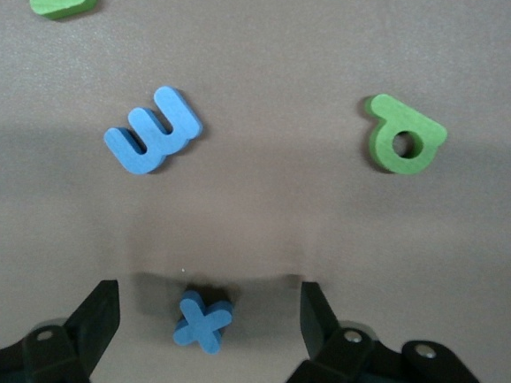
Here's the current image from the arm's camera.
In standard pixel coordinates, does the small green letter at pixel 398,118 have a smaller x-coordinate than the small blue x-shaped letter at pixel 202,325? -> No.
To carry something from the small green letter at pixel 398,118 over to the small blue x-shaped letter at pixel 202,325, which direction in the camera image does the arm travel, right or left? -> Left.
